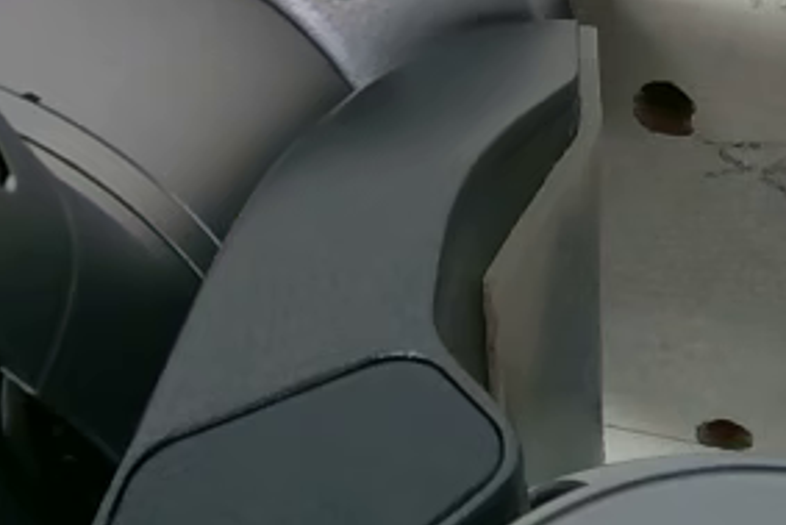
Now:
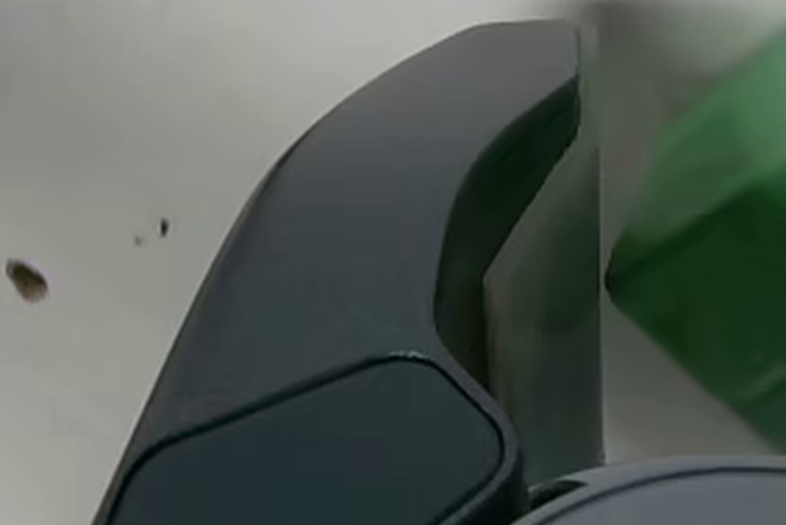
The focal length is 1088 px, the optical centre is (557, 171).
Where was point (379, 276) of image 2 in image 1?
on the gripper
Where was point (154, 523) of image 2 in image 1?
on the gripper
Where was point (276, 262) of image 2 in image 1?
on the gripper
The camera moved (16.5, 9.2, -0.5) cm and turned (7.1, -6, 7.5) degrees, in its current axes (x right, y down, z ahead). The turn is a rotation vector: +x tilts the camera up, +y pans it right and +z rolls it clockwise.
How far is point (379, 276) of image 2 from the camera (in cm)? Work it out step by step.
In image 1: it moves with the camera, so can't triangulate
Depth by eye: about 8.3 cm
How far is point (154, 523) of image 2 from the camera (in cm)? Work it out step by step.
In image 1: it moves with the camera, so can't triangulate
Depth by eye: about 6.7 cm
